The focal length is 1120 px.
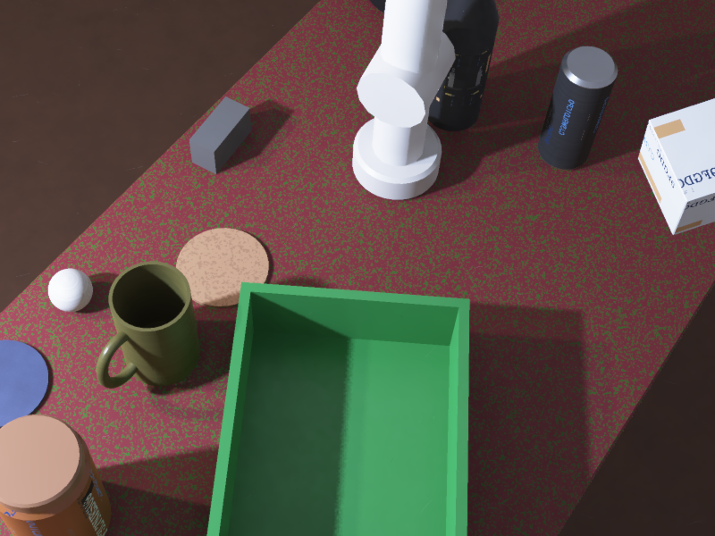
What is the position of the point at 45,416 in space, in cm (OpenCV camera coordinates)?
(-23.5, 11.2, 84.6)

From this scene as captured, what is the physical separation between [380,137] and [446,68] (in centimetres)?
10.0

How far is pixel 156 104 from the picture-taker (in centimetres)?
209.3

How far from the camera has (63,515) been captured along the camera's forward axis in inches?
32.86

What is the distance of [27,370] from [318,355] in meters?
0.26

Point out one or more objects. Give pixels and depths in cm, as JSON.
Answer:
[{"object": "coaster", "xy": [222, 265], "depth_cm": 107.4}, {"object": "mug", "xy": [151, 307], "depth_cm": 101.6}, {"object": "block", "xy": [220, 135], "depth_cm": 111.5}, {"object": "jar", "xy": [49, 481], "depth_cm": 82.0}]

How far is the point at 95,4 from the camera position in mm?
2219

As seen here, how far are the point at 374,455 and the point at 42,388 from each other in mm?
300

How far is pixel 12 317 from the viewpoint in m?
1.04

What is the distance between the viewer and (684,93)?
1.22 meters

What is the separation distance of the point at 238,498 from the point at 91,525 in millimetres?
127

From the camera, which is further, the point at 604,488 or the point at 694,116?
the point at 604,488

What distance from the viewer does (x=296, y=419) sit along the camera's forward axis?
0.99 m

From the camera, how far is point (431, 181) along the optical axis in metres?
1.13

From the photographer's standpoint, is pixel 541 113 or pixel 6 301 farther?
pixel 6 301

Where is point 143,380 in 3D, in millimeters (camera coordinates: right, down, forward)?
(-191, 100, 1005)

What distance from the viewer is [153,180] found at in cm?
112.8
